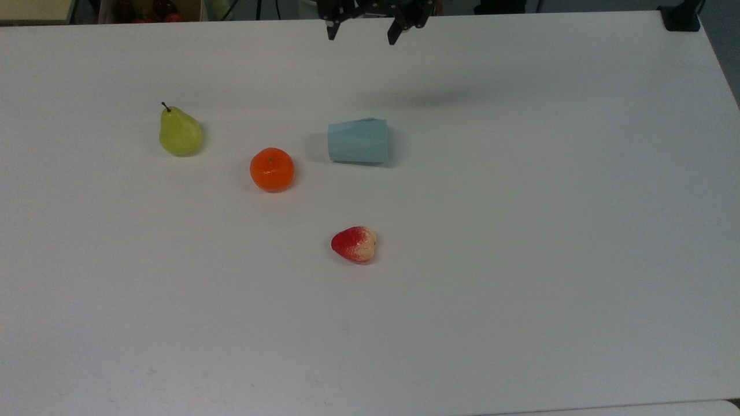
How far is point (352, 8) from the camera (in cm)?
67.8
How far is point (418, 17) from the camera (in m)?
0.702
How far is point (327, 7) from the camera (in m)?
0.654
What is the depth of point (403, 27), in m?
0.715
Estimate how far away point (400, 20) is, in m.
0.692
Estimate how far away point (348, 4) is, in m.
0.671
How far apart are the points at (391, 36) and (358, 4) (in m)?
0.100
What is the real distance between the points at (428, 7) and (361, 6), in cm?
9.2
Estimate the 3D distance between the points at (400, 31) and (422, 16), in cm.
4.0
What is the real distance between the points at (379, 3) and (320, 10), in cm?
7.7
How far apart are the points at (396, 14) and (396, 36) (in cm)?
5.5
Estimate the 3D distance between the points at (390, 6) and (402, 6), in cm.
2.1
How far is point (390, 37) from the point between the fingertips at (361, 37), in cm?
4.4
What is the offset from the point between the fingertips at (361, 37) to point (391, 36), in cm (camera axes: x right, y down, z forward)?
4.4, -0.4, 0.6
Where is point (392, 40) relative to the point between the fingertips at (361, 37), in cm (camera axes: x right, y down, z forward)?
4.5, 0.3, 0.4
